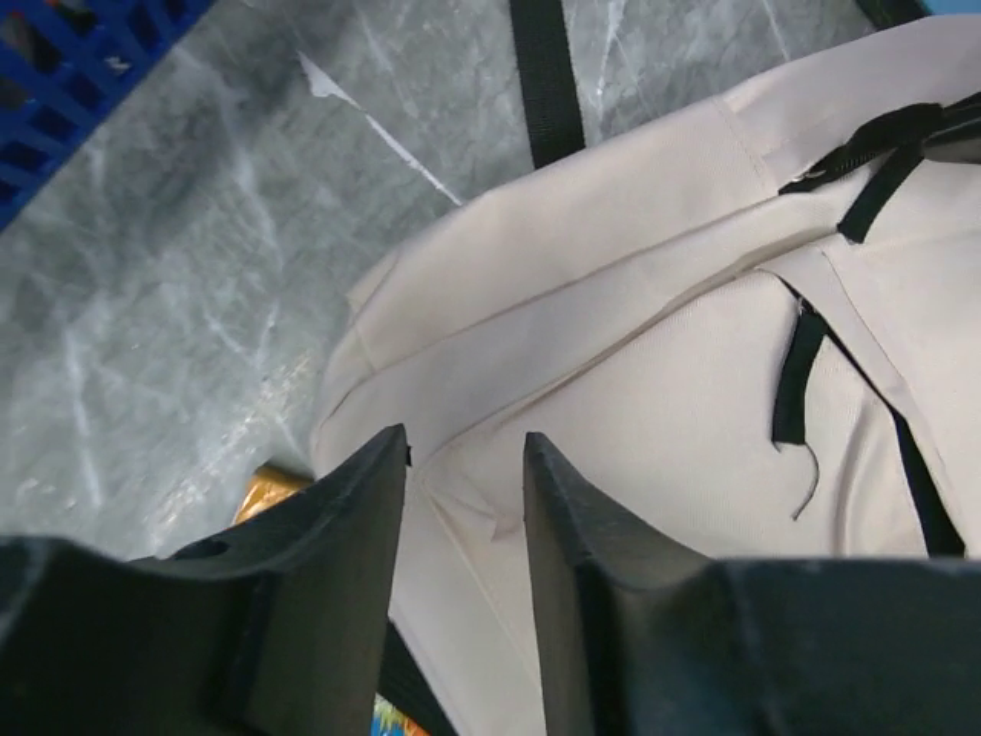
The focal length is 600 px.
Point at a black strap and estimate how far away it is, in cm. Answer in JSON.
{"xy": [554, 118], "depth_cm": 27.1}
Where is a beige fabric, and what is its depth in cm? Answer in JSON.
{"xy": [604, 307], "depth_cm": 22.1}
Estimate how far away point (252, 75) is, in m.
0.247
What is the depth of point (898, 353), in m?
0.234
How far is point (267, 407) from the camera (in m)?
0.251
